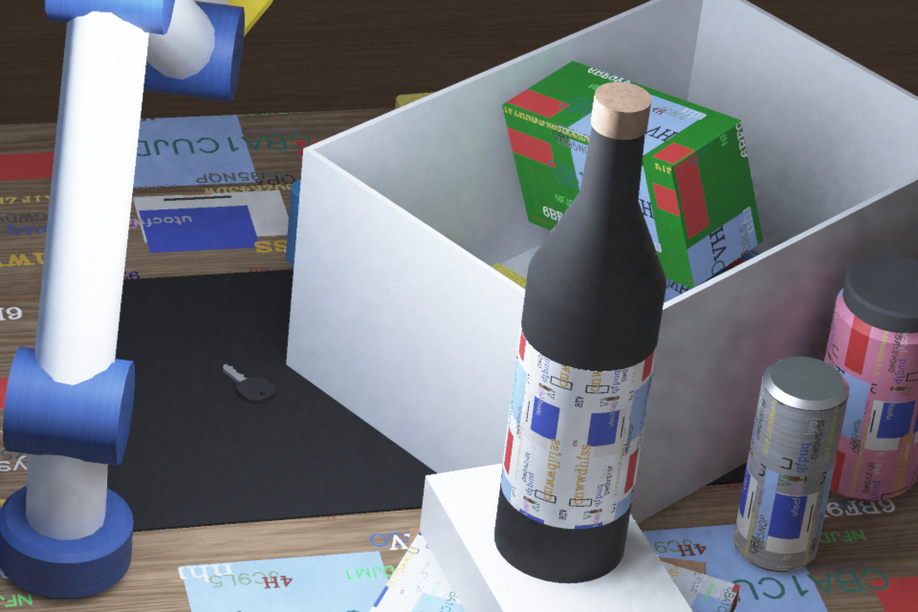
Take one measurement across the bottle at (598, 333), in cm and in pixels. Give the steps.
True span ≈ 7.5 cm
Opposite edges: (521, 322), (657, 342)
Span in the image = √((657 - 521)² + (342 - 322)²) = 137 px
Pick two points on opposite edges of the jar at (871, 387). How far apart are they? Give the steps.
True span ≈ 15.9 cm
Opposite edges: (871, 257), (871, 500)
Span in the image = 500 - 257 = 243 px
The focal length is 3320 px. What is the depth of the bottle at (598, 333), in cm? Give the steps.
Depth = focal length · true span / span in the image = 3320 · 7.5 / 137 = 181.8 cm
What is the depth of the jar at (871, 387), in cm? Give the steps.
Depth = focal length · true span / span in the image = 3320 · 15.9 / 243 = 217.2 cm
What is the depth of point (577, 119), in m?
2.179
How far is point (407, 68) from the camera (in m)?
4.267
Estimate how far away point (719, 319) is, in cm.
204.7
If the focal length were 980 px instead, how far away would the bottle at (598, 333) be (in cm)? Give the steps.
Depth = focal length · true span / span in the image = 980 · 7.5 / 137 = 53.6 cm
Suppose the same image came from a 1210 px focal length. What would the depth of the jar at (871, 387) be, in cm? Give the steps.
Depth = focal length · true span / span in the image = 1210 · 15.9 / 243 = 79.2 cm
